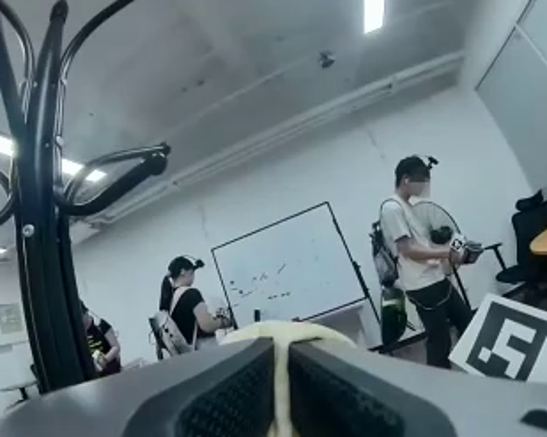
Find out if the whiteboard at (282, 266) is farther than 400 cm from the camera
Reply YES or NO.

NO.

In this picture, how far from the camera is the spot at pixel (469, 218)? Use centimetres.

Approx. 262.7 cm.

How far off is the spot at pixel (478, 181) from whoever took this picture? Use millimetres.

Approx. 2648 mm.

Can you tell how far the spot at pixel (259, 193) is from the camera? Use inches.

Approx. 135.1 in.

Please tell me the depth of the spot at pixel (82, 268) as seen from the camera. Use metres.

Approx. 4.096 m.

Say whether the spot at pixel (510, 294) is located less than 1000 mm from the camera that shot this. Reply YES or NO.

NO.

